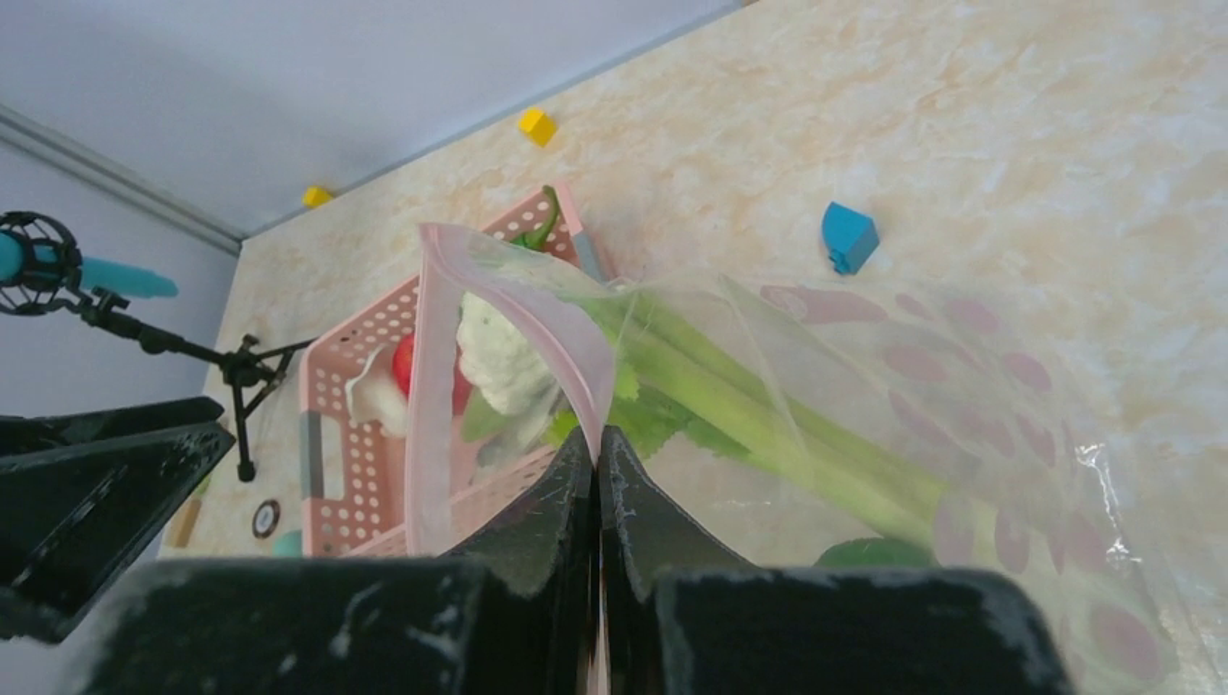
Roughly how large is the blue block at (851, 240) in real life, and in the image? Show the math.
Actual size ~ 4.2 cm
Edge pixels: (841, 206), (860, 267)
Size in pixels = sqrt((860 - 841)**2 + (267 - 206)**2) = 64 px
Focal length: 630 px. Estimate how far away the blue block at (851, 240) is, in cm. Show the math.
Distance = focal length * actual size / size in pixels = 630 * 4.2 / 64 = 41.3 cm
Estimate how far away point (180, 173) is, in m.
0.815
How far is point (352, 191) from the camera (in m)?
0.792
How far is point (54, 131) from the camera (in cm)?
74.4
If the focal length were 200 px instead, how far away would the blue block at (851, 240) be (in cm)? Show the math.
Distance = focal length * actual size / size in pixels = 200 * 4.2 / 64 = 13.1 cm
